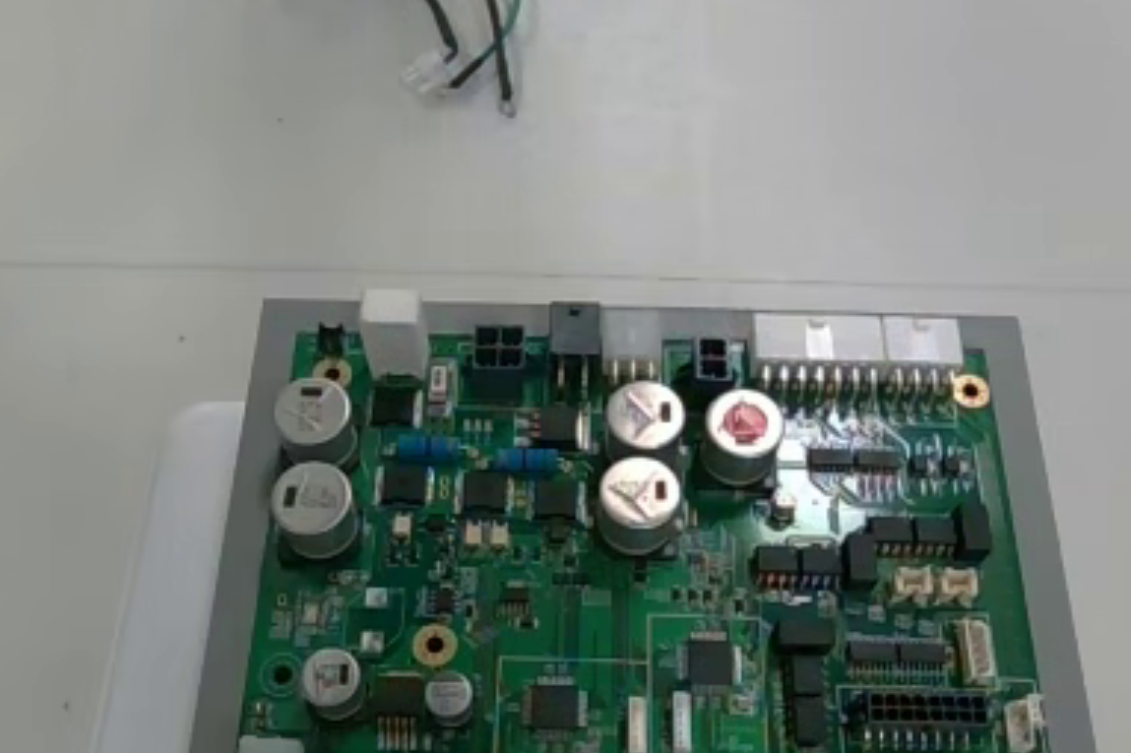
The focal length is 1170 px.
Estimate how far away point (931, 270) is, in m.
0.474
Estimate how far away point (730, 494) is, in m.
0.270
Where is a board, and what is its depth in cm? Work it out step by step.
Pixel: (848, 683)
Edge pixels: (254, 620), (1033, 651)
Size in pixels = √((1033 − 254)² + (651 − 620)²) = 780 px
Physical size ≈ 17.1 cm
Distance from the camera = focal length × physical size ÷ size in pixels = 1170 × 17.1 ÷ 780 = 25.6 cm
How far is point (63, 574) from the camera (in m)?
0.416
